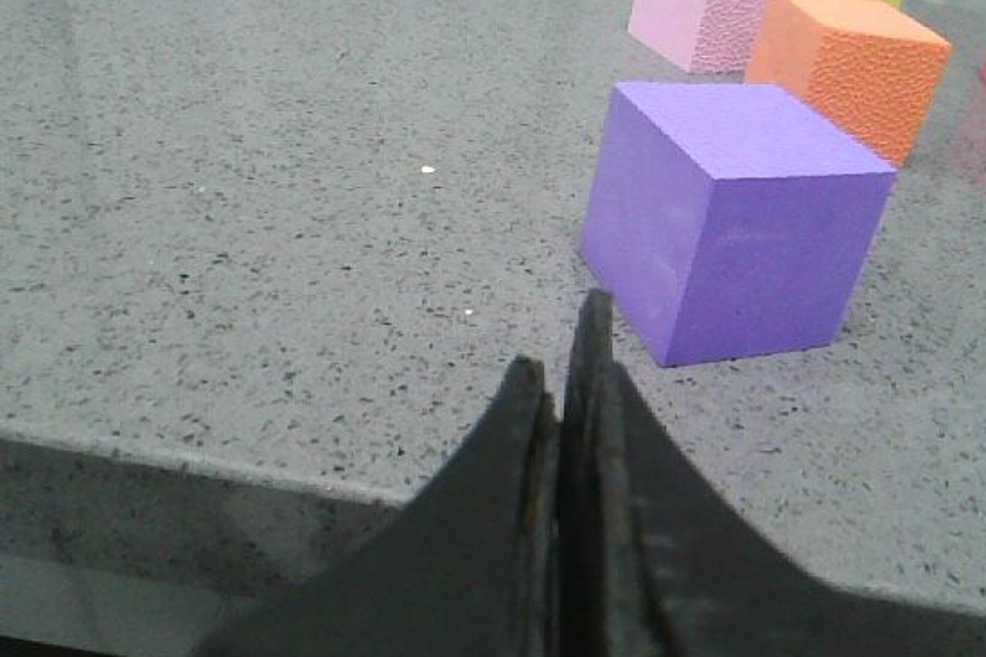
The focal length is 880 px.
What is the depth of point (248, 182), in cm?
28.9
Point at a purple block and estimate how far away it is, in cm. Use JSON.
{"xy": [737, 205], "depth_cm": 22.1}
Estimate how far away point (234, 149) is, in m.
0.31
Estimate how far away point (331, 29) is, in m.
0.43
